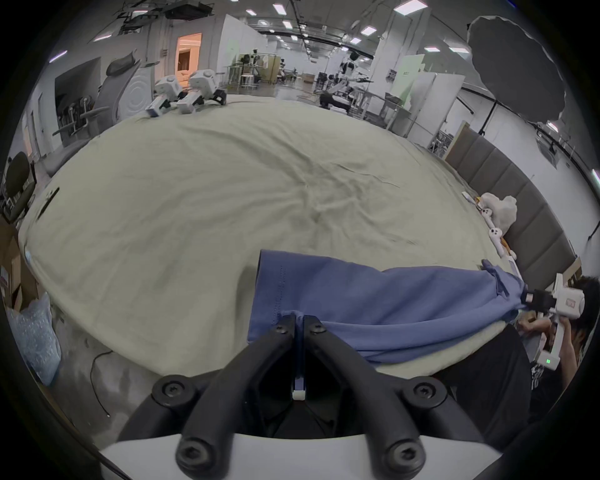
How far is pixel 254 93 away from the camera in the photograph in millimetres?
3331

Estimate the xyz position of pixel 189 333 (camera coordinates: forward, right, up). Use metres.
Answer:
(0.117, -0.094, -0.079)

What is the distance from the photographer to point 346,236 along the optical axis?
0.224 metres

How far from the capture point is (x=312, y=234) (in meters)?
0.213

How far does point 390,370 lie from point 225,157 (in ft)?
1.289

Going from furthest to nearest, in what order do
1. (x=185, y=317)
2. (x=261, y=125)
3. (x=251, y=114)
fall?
(x=251, y=114) > (x=261, y=125) > (x=185, y=317)

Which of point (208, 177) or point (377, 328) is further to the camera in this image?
point (208, 177)

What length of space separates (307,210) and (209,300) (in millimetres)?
164

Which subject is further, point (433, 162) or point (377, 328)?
point (433, 162)

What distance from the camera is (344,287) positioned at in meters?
0.158

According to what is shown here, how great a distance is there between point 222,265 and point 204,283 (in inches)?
1.03

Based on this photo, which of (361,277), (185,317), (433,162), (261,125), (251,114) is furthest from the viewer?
(433,162)

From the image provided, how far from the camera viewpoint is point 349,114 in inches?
126.15

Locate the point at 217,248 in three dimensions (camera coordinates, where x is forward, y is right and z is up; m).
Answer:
(0.172, -0.086, -0.009)

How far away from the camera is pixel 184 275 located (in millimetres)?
146

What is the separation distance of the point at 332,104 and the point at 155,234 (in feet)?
13.603

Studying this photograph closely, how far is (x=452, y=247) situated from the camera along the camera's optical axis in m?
0.289

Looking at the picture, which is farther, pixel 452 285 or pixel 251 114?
pixel 251 114

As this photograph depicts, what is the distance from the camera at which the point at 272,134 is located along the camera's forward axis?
1.265 ft

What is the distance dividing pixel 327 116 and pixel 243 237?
78.3 cm

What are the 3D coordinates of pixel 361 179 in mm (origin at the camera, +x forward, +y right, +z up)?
(334, 125, 125)

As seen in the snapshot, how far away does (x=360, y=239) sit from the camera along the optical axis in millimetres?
228

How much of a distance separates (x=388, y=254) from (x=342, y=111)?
3561mm
